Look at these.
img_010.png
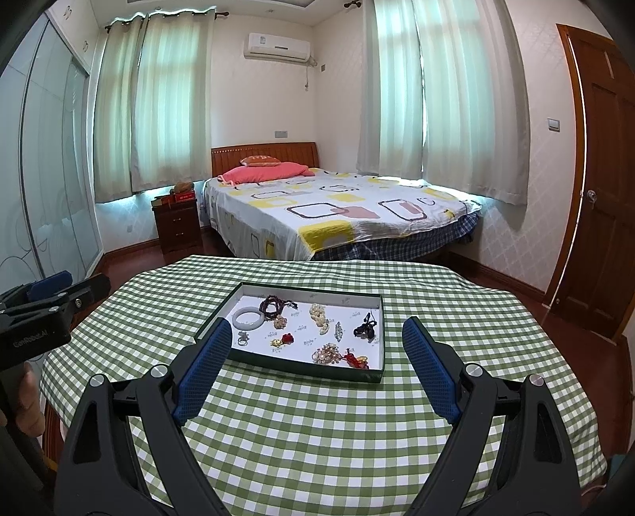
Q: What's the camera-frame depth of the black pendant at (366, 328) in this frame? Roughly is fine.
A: 17 in
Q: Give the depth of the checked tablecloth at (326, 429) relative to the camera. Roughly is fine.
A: 11 in
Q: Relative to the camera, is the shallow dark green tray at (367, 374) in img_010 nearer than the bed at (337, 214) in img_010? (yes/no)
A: yes
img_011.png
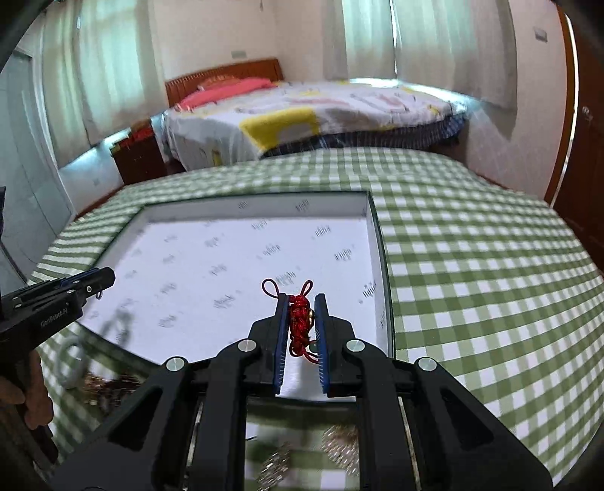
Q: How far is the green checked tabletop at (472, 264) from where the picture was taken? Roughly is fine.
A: 8 in
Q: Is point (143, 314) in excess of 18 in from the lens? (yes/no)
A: no
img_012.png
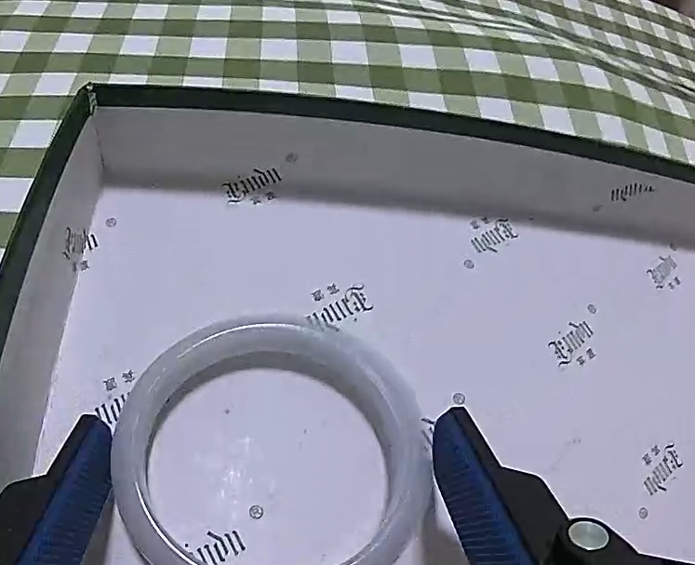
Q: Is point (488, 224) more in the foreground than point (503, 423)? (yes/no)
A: no
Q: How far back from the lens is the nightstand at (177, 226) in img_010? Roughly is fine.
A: 81 in
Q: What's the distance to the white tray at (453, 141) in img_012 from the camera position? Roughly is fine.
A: 6 in
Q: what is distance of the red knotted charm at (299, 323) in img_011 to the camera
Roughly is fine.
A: 5 in
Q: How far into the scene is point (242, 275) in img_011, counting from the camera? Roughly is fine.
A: 8 in
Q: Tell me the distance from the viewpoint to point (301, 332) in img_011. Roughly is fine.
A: 4 in
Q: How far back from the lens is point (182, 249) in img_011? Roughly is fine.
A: 10 in
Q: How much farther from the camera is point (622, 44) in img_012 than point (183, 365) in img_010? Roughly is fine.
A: 10 in
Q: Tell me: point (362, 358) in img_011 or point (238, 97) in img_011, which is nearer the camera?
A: point (362, 358) in img_011
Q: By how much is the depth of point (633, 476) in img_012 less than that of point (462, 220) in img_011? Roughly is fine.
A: 4 in
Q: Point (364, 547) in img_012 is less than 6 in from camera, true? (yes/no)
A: yes
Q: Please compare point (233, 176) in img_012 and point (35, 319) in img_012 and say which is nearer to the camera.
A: point (35, 319) in img_012
